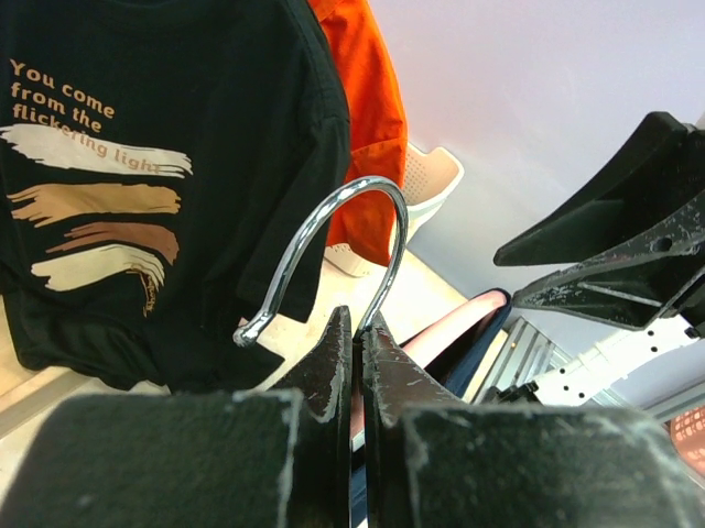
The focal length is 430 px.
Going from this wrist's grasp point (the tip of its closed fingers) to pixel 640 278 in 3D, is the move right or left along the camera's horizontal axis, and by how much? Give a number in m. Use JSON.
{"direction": "right", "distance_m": 0.159}

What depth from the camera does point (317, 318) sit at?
70.8 cm

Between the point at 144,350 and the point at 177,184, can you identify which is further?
the point at 144,350

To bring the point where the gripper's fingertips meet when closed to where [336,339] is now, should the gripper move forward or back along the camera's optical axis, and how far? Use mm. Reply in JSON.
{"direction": "back", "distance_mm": 37}

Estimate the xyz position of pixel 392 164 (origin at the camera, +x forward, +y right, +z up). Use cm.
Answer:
(41.9, 3.4, 9.8)

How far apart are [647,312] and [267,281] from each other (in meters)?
0.276

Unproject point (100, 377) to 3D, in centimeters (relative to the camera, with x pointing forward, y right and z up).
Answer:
(48.1, -29.1, -12.8)

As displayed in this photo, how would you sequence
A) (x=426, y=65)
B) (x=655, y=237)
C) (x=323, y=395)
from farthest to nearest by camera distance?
(x=426, y=65) > (x=655, y=237) > (x=323, y=395)

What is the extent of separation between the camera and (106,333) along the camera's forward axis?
49.7 cm

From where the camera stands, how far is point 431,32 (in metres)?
0.748

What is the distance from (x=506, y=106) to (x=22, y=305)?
30.12 inches

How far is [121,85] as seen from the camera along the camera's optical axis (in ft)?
1.167

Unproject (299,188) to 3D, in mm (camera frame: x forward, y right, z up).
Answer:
(325, -45, 58)

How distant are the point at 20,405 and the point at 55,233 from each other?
0.182 meters

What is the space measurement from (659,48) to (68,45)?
70.8cm

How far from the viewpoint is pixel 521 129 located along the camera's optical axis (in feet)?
2.416

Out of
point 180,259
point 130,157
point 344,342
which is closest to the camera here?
point 344,342

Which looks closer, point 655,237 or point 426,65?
point 655,237

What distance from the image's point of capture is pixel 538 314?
2.932ft

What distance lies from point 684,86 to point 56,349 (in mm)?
867

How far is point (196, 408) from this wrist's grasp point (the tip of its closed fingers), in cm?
11.7

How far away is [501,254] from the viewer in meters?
0.275

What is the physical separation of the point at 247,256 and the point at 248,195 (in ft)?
0.190

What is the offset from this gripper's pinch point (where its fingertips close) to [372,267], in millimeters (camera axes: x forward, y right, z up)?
(649, 26, 13)

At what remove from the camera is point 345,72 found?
392mm

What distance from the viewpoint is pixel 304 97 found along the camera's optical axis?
0.988 feet

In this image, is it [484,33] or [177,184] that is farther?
[484,33]
